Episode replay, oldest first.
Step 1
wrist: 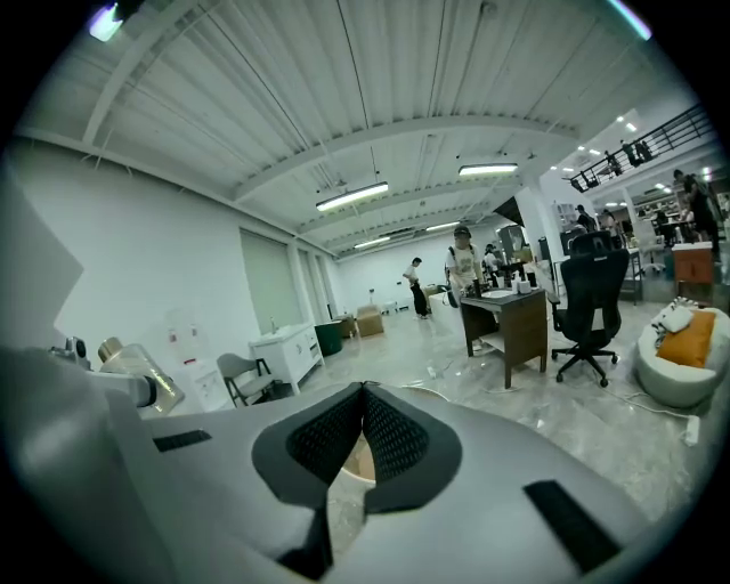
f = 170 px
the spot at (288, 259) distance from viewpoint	3.71 metres
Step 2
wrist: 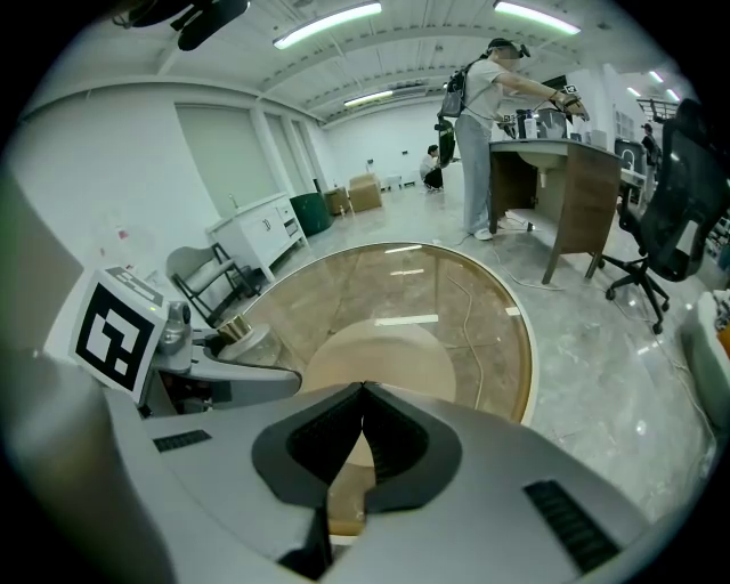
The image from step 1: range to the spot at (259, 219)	2.71 metres
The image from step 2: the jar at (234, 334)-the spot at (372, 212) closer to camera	The jar at (234, 334)
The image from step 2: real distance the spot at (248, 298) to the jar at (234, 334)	1.83 metres
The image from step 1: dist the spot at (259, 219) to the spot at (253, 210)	0.45 metres
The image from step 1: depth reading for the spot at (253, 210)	2.29 metres
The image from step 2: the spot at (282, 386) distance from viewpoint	0.14 metres
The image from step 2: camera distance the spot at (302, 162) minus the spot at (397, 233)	1.35 metres
